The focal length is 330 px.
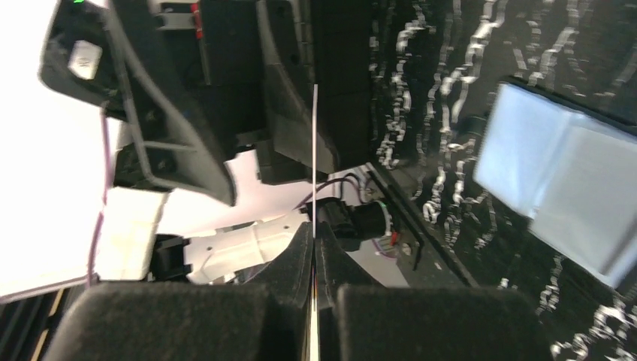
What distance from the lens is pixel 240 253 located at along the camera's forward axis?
48.2 centimetres

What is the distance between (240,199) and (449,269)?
0.552 metres

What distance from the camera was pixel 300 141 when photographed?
7.95 inches

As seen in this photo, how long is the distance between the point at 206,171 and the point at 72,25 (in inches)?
6.16

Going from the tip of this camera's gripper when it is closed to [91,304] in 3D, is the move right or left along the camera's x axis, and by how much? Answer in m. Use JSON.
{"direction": "left", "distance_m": 0.021}

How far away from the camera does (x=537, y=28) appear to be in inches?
9.29

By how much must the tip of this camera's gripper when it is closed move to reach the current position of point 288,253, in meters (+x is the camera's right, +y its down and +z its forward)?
(-0.008, 0.003, -0.047)

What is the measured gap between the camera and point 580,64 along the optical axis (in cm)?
21.3

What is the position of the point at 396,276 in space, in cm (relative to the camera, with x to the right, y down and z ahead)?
(14.3, 17.0, 59.7)

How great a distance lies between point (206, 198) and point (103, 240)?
1.367 ft

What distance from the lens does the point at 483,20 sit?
0.927 ft

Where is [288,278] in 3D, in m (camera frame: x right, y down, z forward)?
(-0.008, 0.024, 0.081)

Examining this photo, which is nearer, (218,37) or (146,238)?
(218,37)

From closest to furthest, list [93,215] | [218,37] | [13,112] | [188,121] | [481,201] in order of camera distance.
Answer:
[188,121] < [218,37] < [481,201] < [13,112] < [93,215]

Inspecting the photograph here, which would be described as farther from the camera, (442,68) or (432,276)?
(432,276)

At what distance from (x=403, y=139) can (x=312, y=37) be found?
193mm

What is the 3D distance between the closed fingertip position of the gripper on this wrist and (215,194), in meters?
0.054

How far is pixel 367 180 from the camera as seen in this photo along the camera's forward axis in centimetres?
63.4

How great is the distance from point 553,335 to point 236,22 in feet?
1.161

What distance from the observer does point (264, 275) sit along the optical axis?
0.275 ft

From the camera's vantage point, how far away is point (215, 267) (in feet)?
1.556

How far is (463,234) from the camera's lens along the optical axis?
377mm

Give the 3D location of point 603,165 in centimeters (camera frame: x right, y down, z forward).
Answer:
(18.0, -1.1, 20.4)

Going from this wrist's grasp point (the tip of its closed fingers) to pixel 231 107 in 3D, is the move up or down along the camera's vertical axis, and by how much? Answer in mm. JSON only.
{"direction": "up", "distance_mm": 69}

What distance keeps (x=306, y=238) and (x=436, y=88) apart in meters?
0.314

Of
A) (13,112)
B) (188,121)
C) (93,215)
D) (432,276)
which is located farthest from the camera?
(93,215)

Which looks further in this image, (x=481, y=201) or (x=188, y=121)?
(x=481, y=201)
